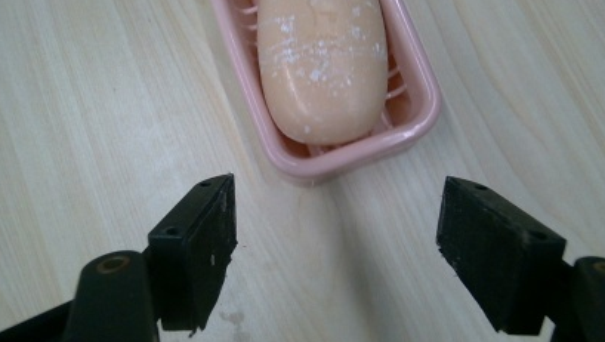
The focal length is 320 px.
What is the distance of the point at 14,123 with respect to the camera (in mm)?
184

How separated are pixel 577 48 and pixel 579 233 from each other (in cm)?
10.2

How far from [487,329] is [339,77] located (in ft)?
0.481

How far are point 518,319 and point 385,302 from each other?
106 millimetres

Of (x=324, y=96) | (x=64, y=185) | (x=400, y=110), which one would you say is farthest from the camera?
(x=64, y=185)

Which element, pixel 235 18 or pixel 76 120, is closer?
pixel 235 18

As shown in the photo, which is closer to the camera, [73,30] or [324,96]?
[324,96]

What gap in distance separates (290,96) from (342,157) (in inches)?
1.36

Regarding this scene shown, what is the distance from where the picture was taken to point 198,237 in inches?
2.74

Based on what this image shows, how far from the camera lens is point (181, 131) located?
0.180 meters

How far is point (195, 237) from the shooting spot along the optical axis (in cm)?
6.8

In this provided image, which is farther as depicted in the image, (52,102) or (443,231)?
(52,102)

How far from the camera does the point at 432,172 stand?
173mm

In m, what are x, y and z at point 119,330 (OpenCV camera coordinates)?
(-0.027, 0.024, 0.048)

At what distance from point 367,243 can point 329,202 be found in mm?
30

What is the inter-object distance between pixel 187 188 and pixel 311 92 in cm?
8.9

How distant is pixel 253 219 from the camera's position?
6.82 inches

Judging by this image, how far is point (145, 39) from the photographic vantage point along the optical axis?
18.7cm

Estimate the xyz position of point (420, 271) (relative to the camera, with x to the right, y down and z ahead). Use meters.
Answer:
(0.062, 0.053, 0.167)

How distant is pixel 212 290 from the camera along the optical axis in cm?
7.7

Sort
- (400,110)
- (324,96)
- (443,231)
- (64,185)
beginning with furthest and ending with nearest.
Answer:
(64,185)
(400,110)
(324,96)
(443,231)

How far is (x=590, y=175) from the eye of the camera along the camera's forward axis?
0.168 m

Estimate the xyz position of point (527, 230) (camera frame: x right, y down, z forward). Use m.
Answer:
(0.046, 0.012, 0.064)
